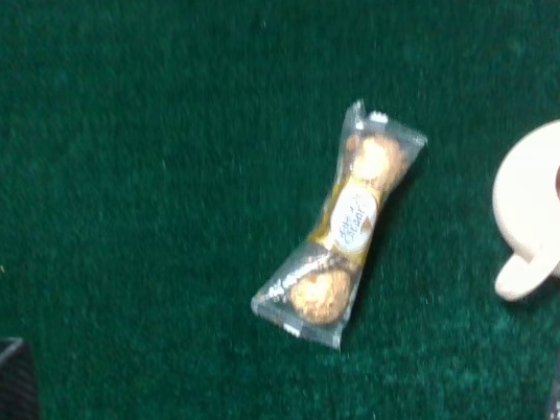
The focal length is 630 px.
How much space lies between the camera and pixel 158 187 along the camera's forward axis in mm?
386

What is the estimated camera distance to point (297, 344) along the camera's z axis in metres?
0.366

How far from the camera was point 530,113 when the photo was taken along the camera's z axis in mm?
399

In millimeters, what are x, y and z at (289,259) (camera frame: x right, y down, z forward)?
(6, 28, 351)

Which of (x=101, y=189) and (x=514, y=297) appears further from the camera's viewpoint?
(x=101, y=189)

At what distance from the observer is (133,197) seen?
0.384 m

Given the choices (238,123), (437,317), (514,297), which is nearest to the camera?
(514,297)

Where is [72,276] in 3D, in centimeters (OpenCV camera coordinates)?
(-12.3, 3.9, 37.3)

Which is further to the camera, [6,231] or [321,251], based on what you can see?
[6,231]

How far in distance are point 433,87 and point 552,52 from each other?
0.079 meters

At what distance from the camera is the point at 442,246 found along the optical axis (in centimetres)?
37.9

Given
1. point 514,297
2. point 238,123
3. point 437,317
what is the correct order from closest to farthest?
1. point 514,297
2. point 437,317
3. point 238,123

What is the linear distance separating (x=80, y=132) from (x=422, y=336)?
0.241 metres

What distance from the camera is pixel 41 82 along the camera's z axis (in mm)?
401

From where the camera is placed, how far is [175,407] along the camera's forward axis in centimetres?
35.8

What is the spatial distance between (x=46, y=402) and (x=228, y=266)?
0.128 metres

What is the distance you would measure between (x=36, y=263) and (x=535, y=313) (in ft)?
0.965

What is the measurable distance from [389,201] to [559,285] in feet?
0.360

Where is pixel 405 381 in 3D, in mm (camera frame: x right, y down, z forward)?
(72, 98, 363)

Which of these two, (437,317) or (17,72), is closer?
(437,317)

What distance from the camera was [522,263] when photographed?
351 mm

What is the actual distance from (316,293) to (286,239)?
0.048m

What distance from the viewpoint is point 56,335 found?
0.366 meters
